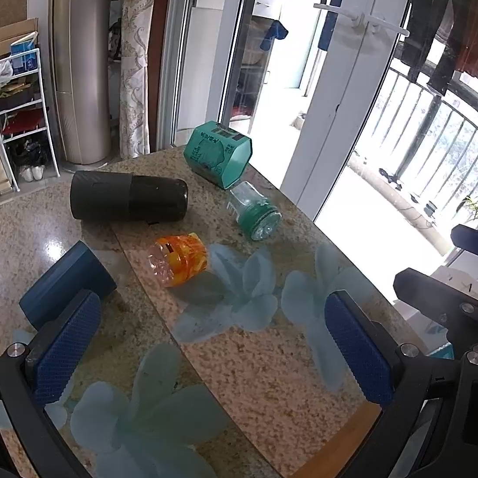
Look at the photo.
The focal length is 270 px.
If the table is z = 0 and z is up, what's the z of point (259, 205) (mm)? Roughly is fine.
62

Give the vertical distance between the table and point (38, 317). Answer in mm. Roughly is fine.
50

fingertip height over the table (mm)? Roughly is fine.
206

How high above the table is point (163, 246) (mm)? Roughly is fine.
66

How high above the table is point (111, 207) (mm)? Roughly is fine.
51

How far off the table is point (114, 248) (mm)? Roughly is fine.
0

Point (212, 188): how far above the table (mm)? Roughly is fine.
0

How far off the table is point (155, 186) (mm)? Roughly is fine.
69

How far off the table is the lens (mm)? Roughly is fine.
323

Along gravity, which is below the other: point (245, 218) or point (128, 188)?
point (245, 218)

